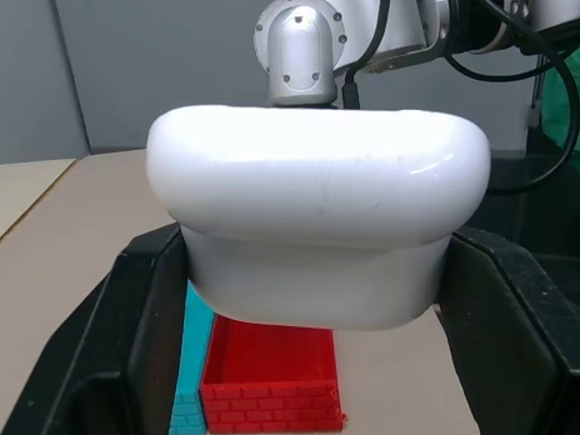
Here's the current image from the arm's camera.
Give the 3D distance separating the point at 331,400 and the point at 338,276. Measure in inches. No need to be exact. Just about 7 in.
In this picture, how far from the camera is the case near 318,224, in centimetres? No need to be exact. Its depth is about 8 cm.
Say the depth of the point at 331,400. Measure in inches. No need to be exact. Close to 10 in.
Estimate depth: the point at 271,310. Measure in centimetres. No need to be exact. Looks like 10 cm.
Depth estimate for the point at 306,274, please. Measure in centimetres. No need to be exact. The depth is 9 cm.
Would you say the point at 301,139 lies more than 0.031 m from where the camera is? Yes
